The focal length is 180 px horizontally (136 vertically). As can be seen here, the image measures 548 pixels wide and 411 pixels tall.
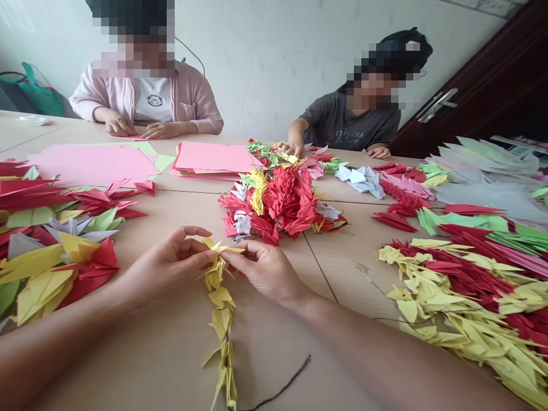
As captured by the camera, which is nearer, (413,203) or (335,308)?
(335,308)

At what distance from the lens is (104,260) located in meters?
0.20

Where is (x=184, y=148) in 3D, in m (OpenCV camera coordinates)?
(-0.273, -0.233, 0.505)

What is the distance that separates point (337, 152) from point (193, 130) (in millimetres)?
675

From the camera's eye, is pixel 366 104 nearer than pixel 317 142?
Yes

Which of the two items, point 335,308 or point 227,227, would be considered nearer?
point 335,308

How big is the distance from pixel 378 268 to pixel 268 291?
253 millimetres

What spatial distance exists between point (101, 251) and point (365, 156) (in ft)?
3.64

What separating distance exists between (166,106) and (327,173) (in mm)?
693

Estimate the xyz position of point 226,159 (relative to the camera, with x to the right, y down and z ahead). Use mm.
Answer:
(-141, -178, 509)

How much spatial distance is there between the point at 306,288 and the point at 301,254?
11.6 cm

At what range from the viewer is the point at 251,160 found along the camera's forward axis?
0.55 meters

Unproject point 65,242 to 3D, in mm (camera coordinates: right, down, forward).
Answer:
(-263, 63, 174)

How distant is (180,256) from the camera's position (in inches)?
8.65

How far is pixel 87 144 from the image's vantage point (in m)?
0.43

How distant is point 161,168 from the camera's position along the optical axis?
0.43m

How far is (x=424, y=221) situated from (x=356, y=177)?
22.3cm

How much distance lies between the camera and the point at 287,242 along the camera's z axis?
13.94 inches

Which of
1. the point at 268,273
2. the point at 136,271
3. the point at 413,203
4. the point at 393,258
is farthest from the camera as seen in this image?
the point at 413,203

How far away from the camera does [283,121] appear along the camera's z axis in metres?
1.77

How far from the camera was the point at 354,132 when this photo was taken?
109.5 cm

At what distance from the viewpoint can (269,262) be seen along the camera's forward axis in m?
0.22

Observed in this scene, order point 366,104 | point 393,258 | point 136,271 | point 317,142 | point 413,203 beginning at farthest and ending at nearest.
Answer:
point 317,142, point 366,104, point 413,203, point 393,258, point 136,271
